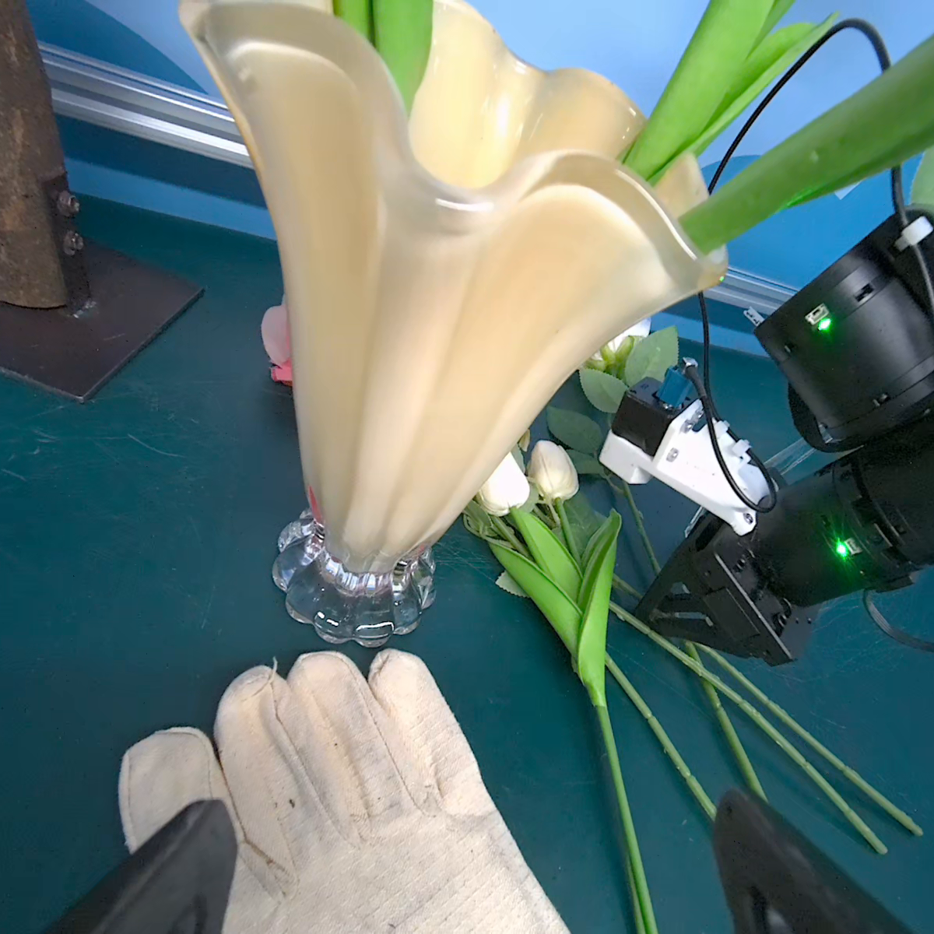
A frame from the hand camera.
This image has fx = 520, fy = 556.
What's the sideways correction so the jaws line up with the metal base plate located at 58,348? left by 0.245 m
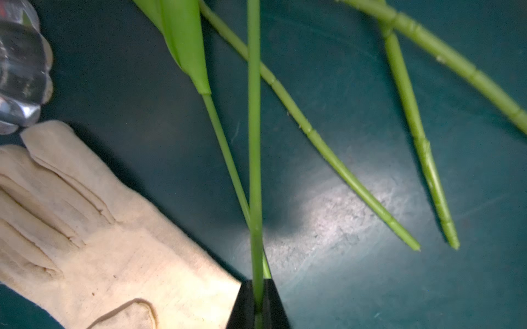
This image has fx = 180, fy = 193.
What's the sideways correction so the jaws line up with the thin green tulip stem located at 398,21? right by 0.073 m
